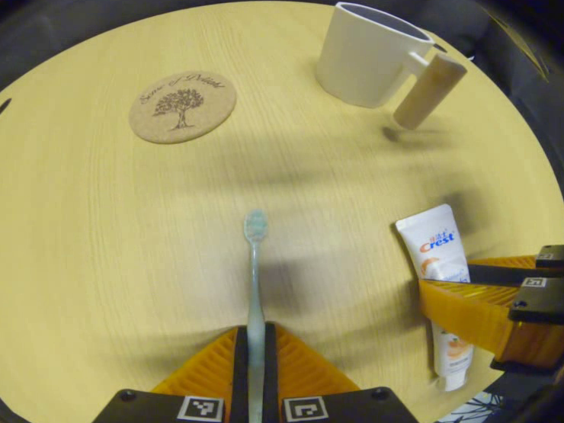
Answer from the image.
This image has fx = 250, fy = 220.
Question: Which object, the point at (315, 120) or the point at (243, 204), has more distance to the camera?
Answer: The point at (315, 120).

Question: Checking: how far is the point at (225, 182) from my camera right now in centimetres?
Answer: 15.5 centimetres.

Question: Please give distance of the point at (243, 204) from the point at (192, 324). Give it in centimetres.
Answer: 9.2 centimetres.

